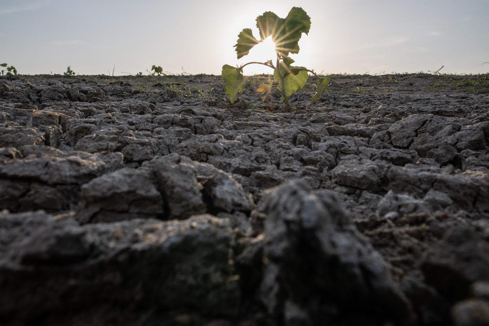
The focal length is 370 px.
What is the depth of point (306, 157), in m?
0.403
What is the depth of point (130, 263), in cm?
22.9
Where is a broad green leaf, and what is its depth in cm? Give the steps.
Pixel: (284, 29)
Edges: (259, 29), (310, 28)
Size in pixels = √((310 − 259)² + (29 − 28)²) = 51 px
Real size ≈ 8.2 cm
Depth = focal length × real size ÷ size in pixels = 370 × 8.2 ÷ 51 = 59.5 cm
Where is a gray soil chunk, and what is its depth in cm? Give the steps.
Pixel: (120, 197)
Edges: (78, 209), (157, 191)
Size in pixels = √((157 − 78)² + (209 − 191)²) = 81 px
Real size ≈ 6.0 cm
Depth = focal length × real size ÷ size in pixels = 370 × 6.0 ÷ 81 = 27.4 cm
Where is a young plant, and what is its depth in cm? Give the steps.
Pixel: (283, 62)
Edges: (233, 102), (303, 10)
Size in pixels = √((303 − 233)² + (102 − 10)²) = 116 px
Real size ≈ 18.9 cm
Depth = focal length × real size ÷ size in pixels = 370 × 18.9 ÷ 116 = 60.3 cm
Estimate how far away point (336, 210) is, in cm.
23.4
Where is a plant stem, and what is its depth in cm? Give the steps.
Pixel: (282, 84)
Edges: (276, 52), (288, 111)
Size in pixels = √((288 − 276)² + (111 − 52)²) = 60 px
Real size ≈ 10.0 cm
Depth = focal length × real size ÷ size in pixels = 370 × 10.0 ÷ 60 = 61.7 cm
